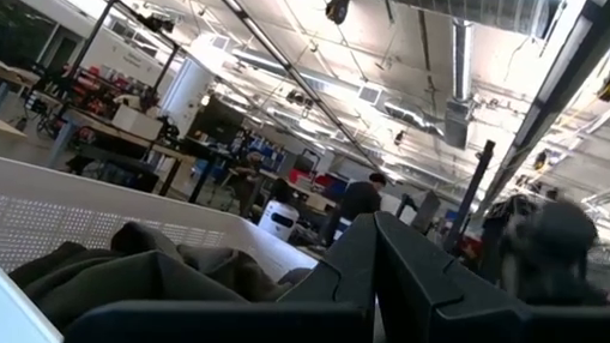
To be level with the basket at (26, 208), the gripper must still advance 16.8cm.
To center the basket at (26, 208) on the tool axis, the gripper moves 24.9cm to the left and 7.8cm down.
